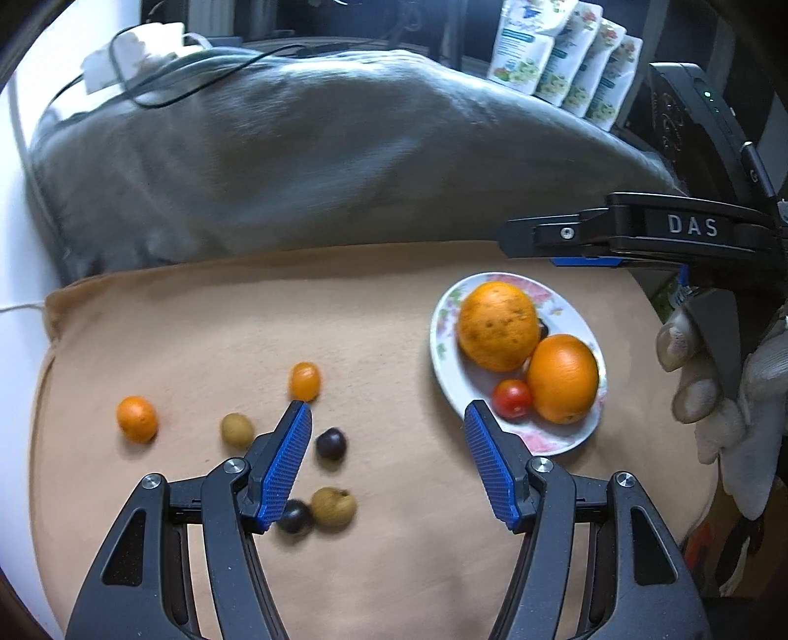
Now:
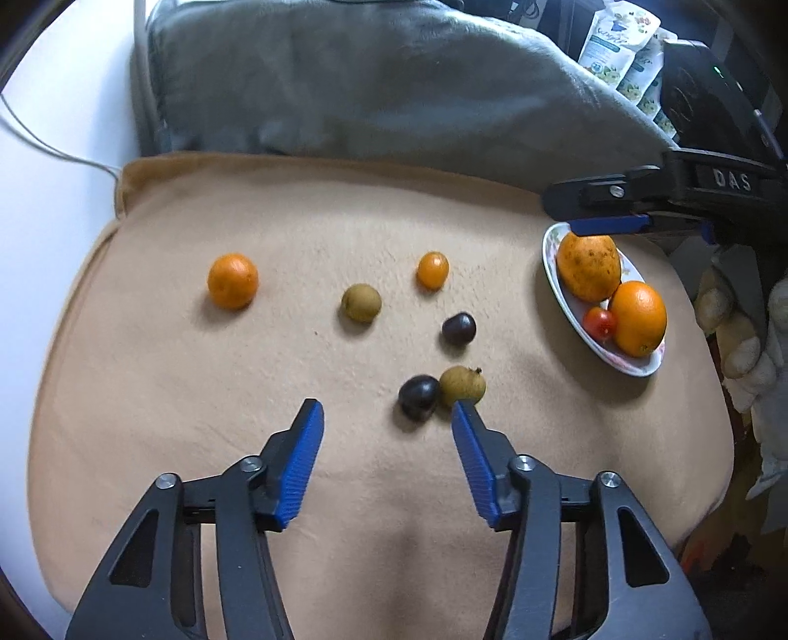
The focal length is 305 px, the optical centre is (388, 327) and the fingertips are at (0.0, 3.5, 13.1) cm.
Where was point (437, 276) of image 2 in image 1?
[308, 389]
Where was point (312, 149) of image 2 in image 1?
[193, 254]
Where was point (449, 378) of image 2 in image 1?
[315, 503]
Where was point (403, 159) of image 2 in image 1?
[277, 248]
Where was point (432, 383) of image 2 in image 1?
[299, 509]
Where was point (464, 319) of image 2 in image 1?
[333, 436]
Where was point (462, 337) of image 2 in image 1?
[335, 453]
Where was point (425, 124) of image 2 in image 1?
[284, 208]
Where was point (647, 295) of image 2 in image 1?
[570, 356]
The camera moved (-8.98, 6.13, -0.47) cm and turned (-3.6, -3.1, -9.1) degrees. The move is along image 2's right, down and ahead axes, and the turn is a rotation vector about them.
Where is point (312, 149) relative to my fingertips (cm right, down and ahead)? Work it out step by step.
Same point in image 1: (193, 254)
Lens distortion: too large to triangulate
Depth ≈ 25.9 cm
Right of the camera ≈ -7.5 cm
Down from the camera ≈ -17.8 cm
Offset = (right, down, depth) - fingertips = (-7.5, -17.8, 25.9) - (0.0, 3.5, 13.1) = (-7.5, -21.3, 12.8) cm
Would closing now pinch that exact spot? no
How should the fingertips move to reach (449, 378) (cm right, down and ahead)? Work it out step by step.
Same point in image 1: (315, 503)
Lens distortion: too large to triangulate
Depth ≈ 17.8 cm
Right of the camera = (x - centre x) × depth / focal length = (449 - 388) × 17.8 / 305 = 3.6 cm
Down from the camera = (y - centre y) × depth / focal length = (378 - 327) × 17.8 / 305 = 3.0 cm
Offset = (right, down, depth) - fingertips = (3.6, 3.0, 17.8) - (0.0, 3.5, 13.1) = (3.6, -0.5, 4.7) cm
Would closing now pinch that exact spot? no
